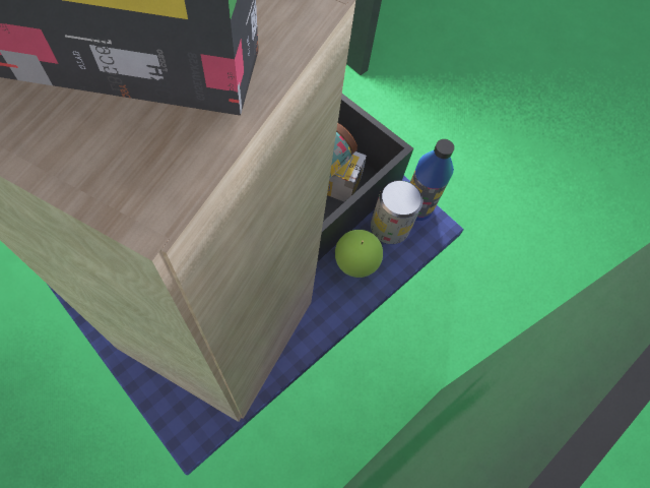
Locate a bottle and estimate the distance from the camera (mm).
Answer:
[433,176], 890 mm

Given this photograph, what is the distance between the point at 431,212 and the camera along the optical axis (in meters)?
1.004

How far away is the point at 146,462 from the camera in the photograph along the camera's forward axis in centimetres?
151.1

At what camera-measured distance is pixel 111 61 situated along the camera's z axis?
29.3 cm

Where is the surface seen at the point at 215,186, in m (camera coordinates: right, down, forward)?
(-0.061, -0.032, 0.297)

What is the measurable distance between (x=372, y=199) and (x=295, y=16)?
615 millimetres

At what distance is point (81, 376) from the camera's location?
159.9 centimetres

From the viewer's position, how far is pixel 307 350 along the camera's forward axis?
89.3cm

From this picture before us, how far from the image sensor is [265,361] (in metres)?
0.769

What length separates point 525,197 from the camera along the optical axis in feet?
6.563

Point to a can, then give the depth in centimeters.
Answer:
(396,211), 89.4 centimeters

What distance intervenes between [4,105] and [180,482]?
1423mm

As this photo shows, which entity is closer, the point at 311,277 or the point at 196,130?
the point at 196,130

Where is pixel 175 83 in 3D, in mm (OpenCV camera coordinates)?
(-86, -92, 302)

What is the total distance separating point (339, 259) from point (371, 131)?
24.9 centimetres

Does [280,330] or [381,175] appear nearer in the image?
[280,330]

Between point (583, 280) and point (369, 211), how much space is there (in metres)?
1.196

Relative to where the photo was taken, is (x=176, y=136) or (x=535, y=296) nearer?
(x=176, y=136)

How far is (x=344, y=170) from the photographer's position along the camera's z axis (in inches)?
37.79
